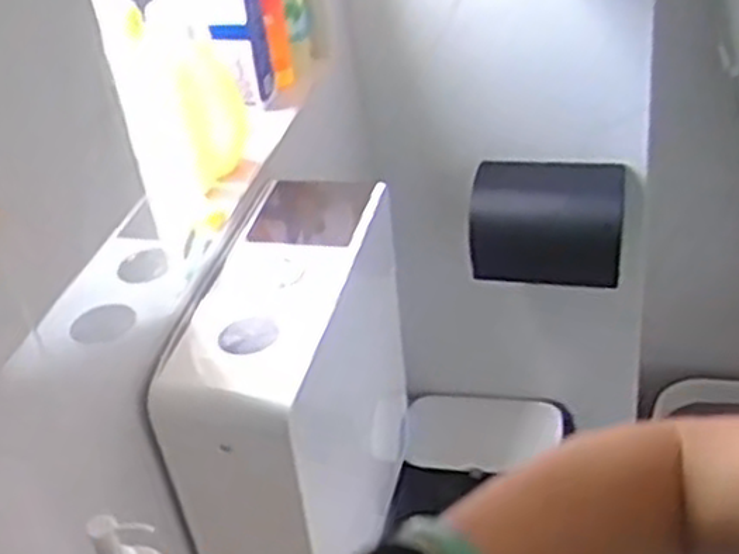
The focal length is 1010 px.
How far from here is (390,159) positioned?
149.1 cm

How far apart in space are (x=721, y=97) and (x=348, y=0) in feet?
1.96

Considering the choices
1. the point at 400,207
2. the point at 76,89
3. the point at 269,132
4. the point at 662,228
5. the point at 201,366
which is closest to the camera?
the point at 76,89

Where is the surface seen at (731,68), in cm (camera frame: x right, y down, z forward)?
(54.1, -31.3, 149.7)

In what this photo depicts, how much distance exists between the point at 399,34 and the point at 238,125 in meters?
0.36

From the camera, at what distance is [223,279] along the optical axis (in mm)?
994

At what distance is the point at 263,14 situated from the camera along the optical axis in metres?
1.24

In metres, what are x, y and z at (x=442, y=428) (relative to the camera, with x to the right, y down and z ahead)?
(0.118, 0.245, 1.631)

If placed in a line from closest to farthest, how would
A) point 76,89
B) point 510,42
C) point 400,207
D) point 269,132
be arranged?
point 76,89 < point 269,132 < point 510,42 < point 400,207

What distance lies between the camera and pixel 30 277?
85.4cm

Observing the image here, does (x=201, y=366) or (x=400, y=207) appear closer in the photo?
(x=201, y=366)

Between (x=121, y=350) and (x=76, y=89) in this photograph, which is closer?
(x=76, y=89)

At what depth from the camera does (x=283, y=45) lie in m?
1.27

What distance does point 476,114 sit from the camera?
1439 millimetres

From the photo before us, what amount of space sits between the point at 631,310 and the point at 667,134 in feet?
1.24

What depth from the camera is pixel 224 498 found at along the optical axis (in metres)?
0.92

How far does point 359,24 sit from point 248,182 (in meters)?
0.37

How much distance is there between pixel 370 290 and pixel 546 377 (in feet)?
1.58

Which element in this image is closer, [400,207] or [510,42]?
[510,42]

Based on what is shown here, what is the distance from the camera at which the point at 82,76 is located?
2.672 ft

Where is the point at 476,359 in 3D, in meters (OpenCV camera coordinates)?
(0.192, 0.148, 1.807)

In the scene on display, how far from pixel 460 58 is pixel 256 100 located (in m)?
0.33

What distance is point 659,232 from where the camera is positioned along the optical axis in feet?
5.64
